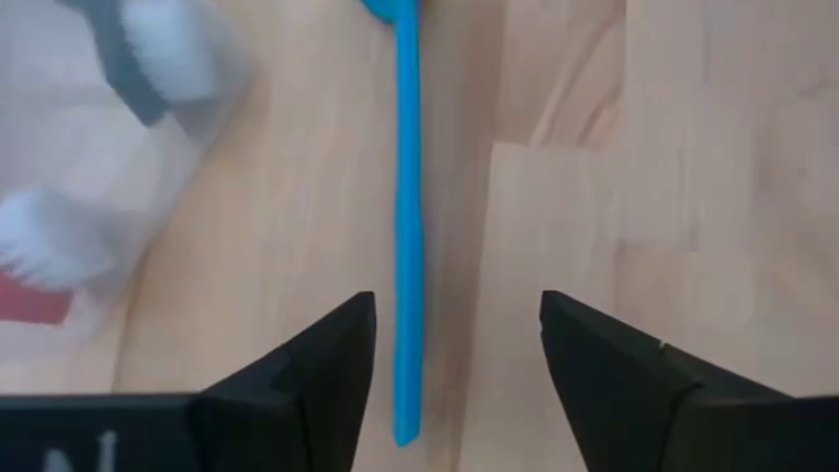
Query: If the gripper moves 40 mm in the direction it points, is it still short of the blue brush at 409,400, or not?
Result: Nope.
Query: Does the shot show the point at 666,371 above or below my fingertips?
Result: Below.
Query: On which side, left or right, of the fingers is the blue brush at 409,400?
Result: left
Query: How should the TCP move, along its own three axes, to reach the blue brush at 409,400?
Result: Left 15 mm / down 45 mm / forward 20 mm.
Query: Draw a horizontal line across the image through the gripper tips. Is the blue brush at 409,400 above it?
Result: Nope.
